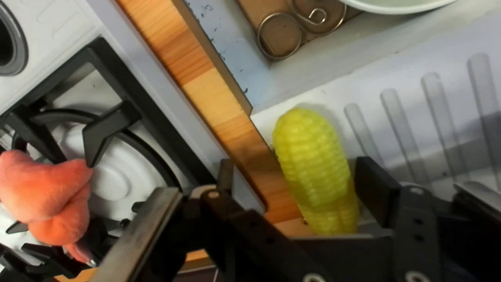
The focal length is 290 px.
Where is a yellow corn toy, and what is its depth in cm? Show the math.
Location: (315, 164)
Endpoints: (288, 185), (347, 160)
Size in the image = sqrt((347 - 288)^2 + (185 - 160)^2) = 64 px
Real size ≈ 3.4 cm
Distance from the camera = focal length * real size / size in the image = 290 * 3.4 / 64 = 15.4 cm
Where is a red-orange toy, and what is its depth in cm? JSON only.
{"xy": [45, 192], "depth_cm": 15.2}
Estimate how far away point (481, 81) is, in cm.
12.9
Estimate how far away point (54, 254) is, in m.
0.23
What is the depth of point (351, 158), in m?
0.17
